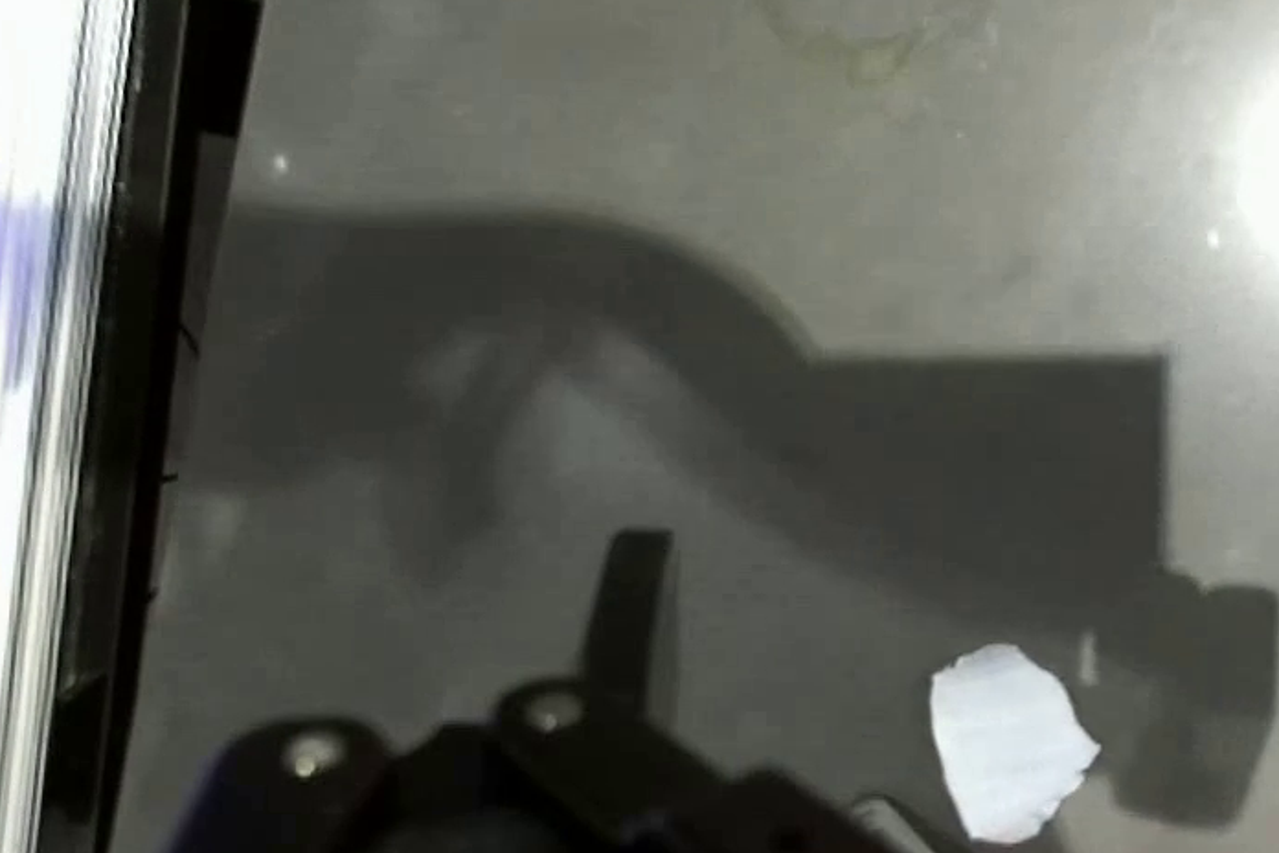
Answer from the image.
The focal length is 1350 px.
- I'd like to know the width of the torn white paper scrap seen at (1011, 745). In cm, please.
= 3.4
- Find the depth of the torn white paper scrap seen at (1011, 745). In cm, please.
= 30.6
